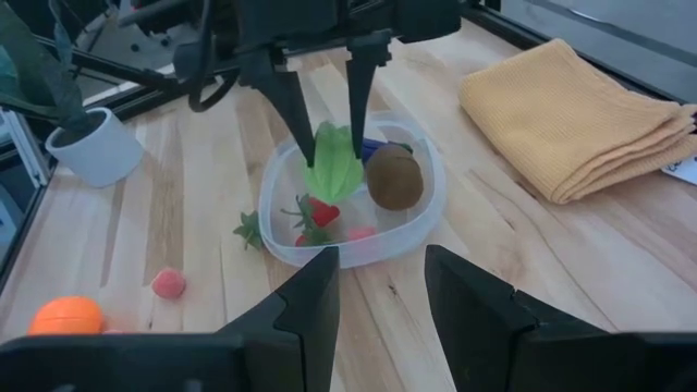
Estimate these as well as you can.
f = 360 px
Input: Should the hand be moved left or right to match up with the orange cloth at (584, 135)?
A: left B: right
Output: B
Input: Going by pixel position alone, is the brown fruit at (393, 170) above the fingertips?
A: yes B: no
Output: A
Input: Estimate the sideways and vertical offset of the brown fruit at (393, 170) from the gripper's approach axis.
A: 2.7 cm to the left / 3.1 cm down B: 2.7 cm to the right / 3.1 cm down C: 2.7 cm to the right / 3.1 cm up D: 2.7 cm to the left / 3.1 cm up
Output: B
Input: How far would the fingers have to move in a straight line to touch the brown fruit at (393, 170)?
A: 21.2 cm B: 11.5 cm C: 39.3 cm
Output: A
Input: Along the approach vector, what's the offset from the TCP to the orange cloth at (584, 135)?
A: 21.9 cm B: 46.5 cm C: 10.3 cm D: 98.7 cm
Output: A
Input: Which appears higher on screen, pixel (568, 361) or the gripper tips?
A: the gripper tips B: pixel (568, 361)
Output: A
